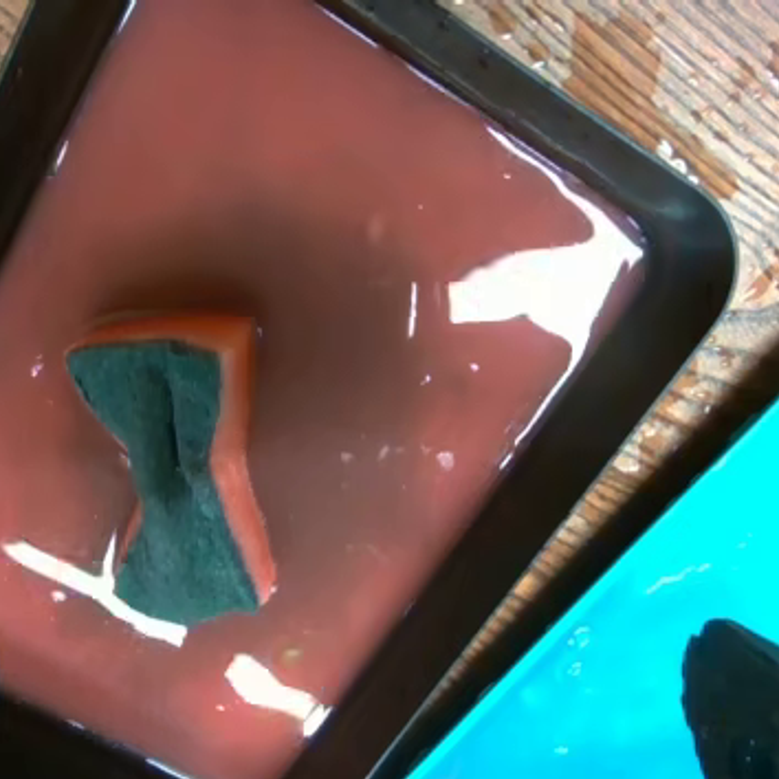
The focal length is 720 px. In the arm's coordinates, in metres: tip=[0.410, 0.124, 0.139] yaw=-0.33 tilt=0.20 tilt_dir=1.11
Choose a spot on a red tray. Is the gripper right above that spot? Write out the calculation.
Red tray: pixel (361, 331)
Where the gripper would land: (327, 390)
Offset right in the image ≈ 0.010 m
Offset up in the image ≈ 0.019 m
Image right, in the arm's axes = (cos(yaw), sin(yaw)) = (cos(-0.33), sin(-0.33)) = (0.946, -0.324)
Image up, in the arm's axes = (-sin(yaw), cos(yaw)) = (0.324, 0.946)
Move = offset right * image right + offset up * image up = 0.010 * (0.946, -0.324) + 0.019 * (0.324, 0.946) = (0.016, 0.015) m
Target = tip + move = (0.410, 0.124) + (0.016, 0.015) = (0.426, 0.139) m
Length of the move = sqrt(0.016^2 + 0.015^2) = 0.022 m
Lined up (within 0.02 m)? 0.022 >= 0.02, so no
